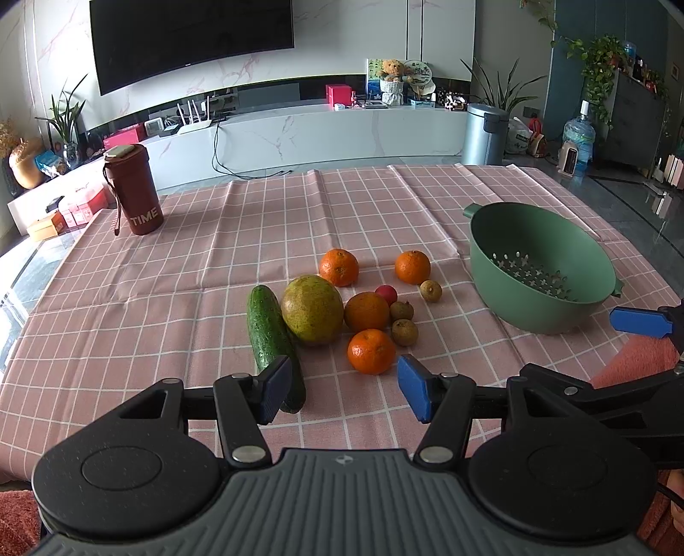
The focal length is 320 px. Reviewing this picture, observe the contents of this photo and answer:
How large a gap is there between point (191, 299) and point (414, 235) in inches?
12.78

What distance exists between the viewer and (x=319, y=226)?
0.49 meters

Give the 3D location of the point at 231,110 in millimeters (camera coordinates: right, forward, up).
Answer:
(-682, 1660, 1066)

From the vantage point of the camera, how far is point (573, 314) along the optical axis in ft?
0.83

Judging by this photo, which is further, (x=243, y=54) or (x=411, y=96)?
(x=411, y=96)

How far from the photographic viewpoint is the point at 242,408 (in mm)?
80

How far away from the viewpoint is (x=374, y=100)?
171.9 centimetres

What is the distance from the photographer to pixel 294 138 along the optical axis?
64.08 inches

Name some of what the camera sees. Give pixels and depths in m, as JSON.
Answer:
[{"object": "white TV cabinet", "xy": [299, 136], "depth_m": 1.624}, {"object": "pink checked tablecloth", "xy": [171, 273], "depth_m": 0.411}, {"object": "empty green colander", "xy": [538, 273], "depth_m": 0.396}, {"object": "green-yellow mango", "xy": [313, 309], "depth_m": 0.287}, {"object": "metal bin", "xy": [484, 135], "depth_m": 1.457}, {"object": "dark red tumbler marked TIME", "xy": [133, 190], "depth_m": 0.442}]

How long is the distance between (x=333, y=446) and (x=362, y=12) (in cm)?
205.7

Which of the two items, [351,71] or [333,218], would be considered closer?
[333,218]

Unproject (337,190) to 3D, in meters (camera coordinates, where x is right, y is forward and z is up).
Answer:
(-0.011, 0.578, 0.177)

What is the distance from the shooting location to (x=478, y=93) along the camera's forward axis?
5.873 ft

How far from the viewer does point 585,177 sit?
5.954ft

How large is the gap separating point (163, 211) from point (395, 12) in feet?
5.99

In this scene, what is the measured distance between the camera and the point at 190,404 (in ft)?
0.28

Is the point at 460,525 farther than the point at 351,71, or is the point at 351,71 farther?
the point at 351,71

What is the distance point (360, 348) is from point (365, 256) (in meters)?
0.17
